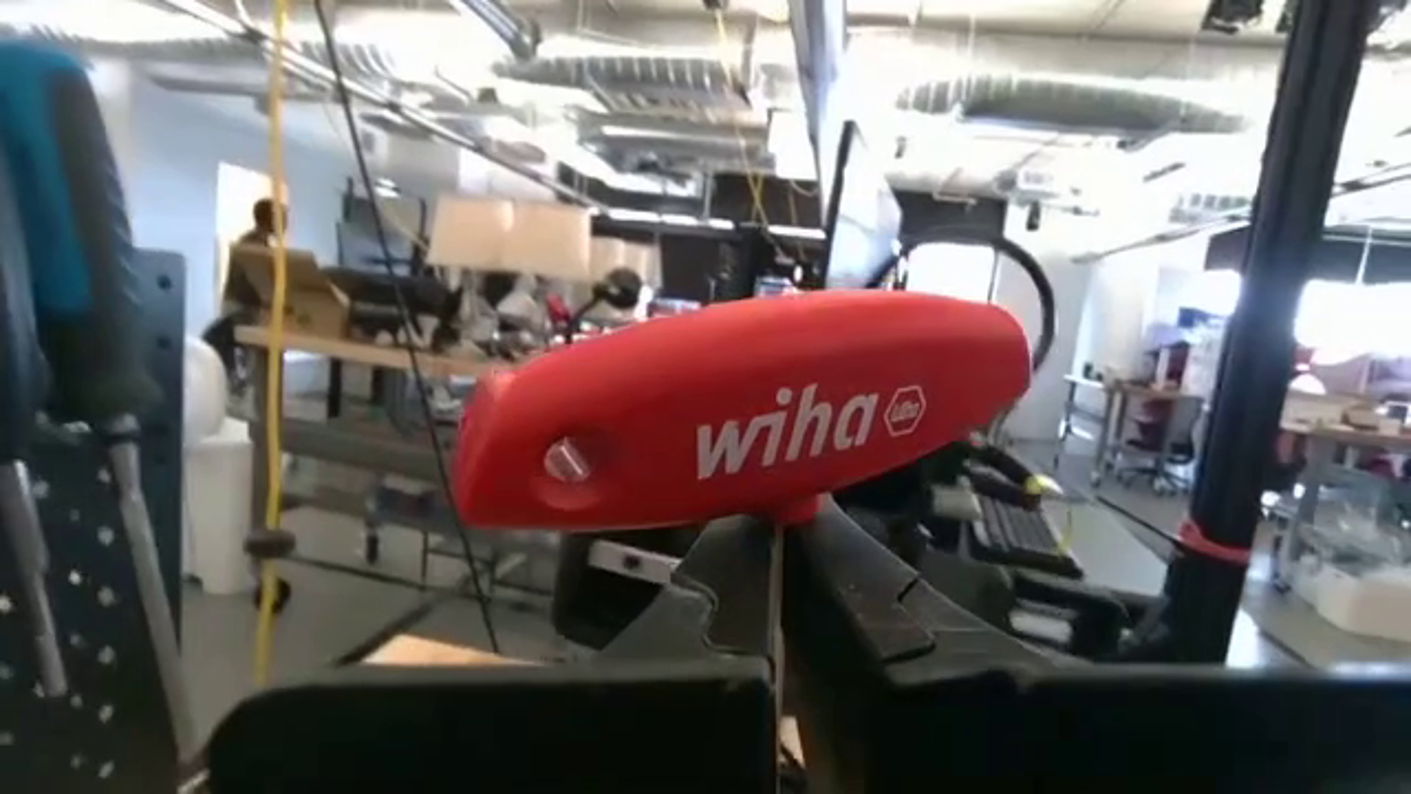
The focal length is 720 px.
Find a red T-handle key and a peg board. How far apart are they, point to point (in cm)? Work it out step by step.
Red T-handle key: at (722, 411), depth ≈ 8.0 cm
Peg board: at (84, 739), depth ≈ 29.3 cm
Gap across the image ≈ 29.5 cm
Depth gap = 29.3 − 8.0 = 21.3 cm
Distance = √(gap across the image² + depth gap²) = √(29.5² + 21.3²) = 36.4 cm
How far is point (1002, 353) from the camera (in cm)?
9.2
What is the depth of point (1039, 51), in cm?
367.4
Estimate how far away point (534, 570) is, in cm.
271.2
